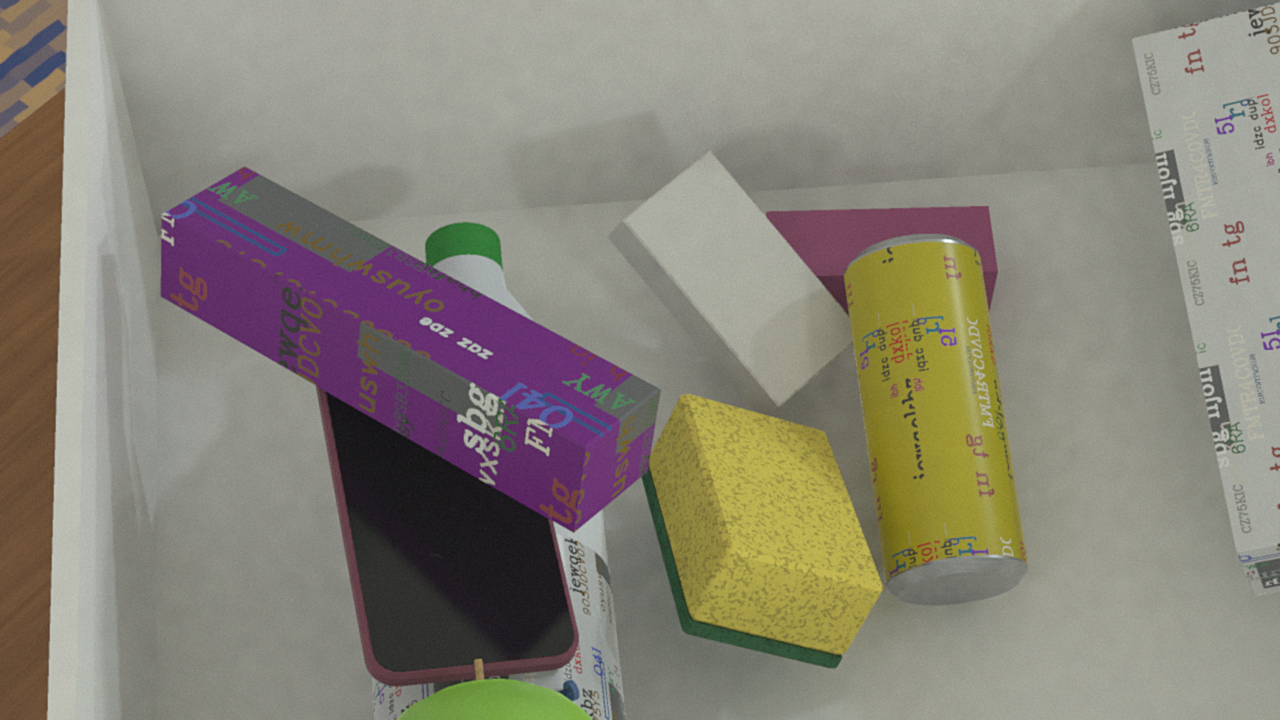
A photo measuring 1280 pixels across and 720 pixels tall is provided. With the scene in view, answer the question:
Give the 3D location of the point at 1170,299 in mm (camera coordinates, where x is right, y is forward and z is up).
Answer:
(219, 1071, 25)

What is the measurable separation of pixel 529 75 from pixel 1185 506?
0.308 meters

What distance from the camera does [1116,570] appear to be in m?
0.999

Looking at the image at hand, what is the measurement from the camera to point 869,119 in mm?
1066

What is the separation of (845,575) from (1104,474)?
0.160 meters

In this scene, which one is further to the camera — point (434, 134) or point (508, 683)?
point (434, 134)

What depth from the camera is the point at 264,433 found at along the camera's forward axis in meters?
1.029

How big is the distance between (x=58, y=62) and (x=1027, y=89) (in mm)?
1338

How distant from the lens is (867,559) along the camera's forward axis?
927 mm

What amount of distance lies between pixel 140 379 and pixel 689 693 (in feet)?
0.791

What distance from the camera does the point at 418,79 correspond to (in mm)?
1017

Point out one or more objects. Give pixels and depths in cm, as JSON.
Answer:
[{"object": "sponge", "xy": [758, 533], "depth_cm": 91.0}, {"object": "box", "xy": [734, 284], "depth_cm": 100.5}]

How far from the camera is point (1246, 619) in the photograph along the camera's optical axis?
988mm

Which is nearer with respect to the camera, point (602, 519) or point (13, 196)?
point (602, 519)

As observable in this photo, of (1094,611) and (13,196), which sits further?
(13,196)

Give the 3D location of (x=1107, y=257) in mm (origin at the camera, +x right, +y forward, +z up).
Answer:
(195, 1082, 43)

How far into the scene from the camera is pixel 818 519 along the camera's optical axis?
936mm

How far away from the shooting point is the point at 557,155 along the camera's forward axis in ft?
3.495
